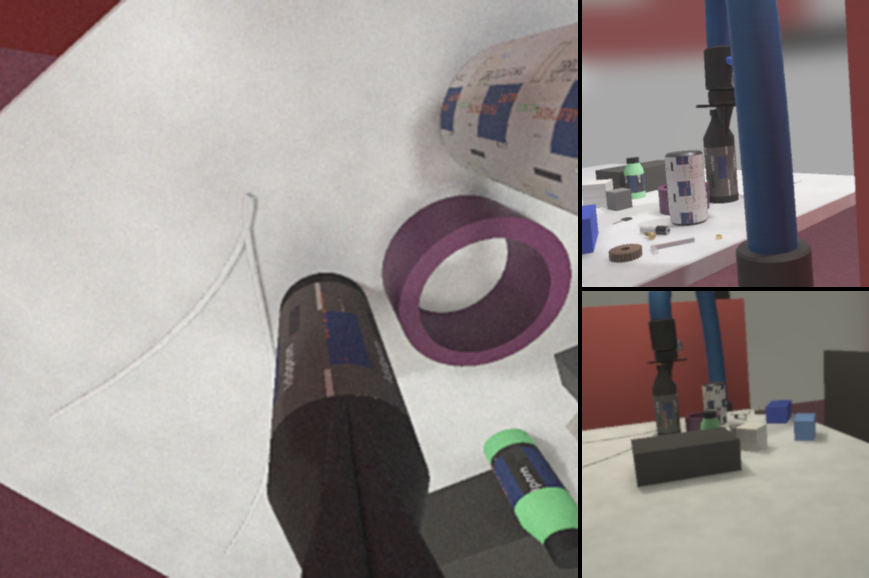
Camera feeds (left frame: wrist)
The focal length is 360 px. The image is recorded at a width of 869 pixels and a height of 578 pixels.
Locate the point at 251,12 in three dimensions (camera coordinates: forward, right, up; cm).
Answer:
(18.0, -1.7, 13.7)

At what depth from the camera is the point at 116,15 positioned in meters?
0.183

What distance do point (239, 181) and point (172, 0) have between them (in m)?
0.090

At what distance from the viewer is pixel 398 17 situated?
178 millimetres

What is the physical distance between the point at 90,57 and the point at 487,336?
0.279 m

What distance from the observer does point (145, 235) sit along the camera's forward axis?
0.237 meters

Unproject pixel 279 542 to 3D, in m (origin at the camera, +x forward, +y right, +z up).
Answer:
(0.408, -0.009, -0.288)

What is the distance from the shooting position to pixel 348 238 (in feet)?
0.770

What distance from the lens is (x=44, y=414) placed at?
1.031 feet

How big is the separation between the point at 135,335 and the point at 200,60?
7.35 inches

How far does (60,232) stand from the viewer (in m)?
0.238

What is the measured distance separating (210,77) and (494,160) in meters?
0.149

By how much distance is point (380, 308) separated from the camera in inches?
10.24

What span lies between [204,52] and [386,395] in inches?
7.56

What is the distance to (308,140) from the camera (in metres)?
0.207

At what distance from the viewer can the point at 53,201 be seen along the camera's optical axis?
0.228 meters

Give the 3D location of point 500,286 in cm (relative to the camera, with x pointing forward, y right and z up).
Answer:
(24.3, 15.0, 0.1)
